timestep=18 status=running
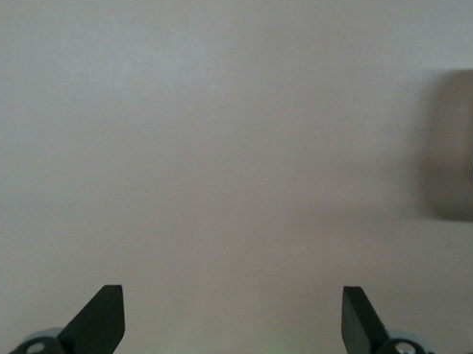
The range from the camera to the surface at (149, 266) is 27.4 in.
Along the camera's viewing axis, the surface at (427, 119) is 23.8 in out.
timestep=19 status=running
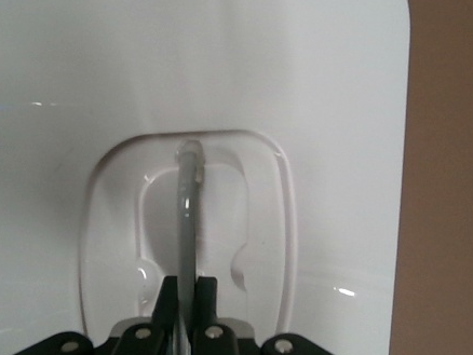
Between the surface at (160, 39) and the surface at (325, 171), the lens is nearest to the surface at (160, 39).
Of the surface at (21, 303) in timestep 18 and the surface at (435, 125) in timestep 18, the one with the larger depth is the surface at (21, 303) in timestep 18.
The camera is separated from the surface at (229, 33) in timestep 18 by 23.8 in.
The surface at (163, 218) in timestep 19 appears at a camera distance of 7.4 in.
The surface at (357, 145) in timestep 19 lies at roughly 8.2 in from the camera.
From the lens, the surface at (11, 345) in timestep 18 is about 29.6 in away.
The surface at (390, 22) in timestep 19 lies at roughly 7.8 in from the camera.
